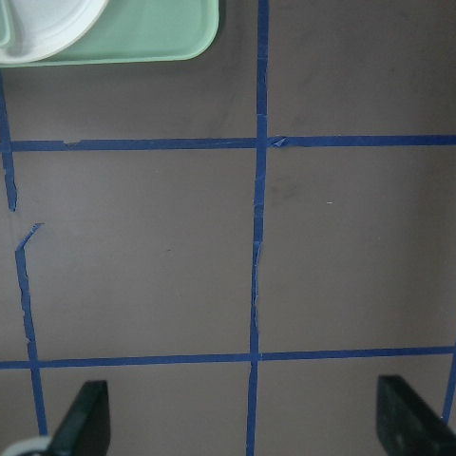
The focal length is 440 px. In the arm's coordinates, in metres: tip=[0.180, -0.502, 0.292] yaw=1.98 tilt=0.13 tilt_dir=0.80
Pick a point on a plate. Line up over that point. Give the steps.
Plate: pixel (46, 26)
Spot straight below the gripper: (205, 221)
Gap right in the picture ≈ -0.137 m
Gap up in the picture ≈ 0.185 m
Picture right, in the arm's axes = (cos(yaw), sin(yaw)) = (cos(1.98), sin(1.98)) = (-0.398, 0.917)
Picture up, in the arm's axes = (-sin(yaw), cos(yaw)) = (-0.917, -0.398)
Move = gap right × picture right + gap up × picture up = -0.137 × (-0.398, 0.917) + 0.185 × (-0.917, -0.398) = (-0.115, -0.199) m
Target = tip + move = (0.180, -0.502) + (-0.115, -0.199) = (0.065, -0.701) m
Length of the move = √((-0.115)² + (-0.199)²) = 0.230 m
Lined up before the move (within 0.02 m)? 0.230 ≥ 0.02, so no
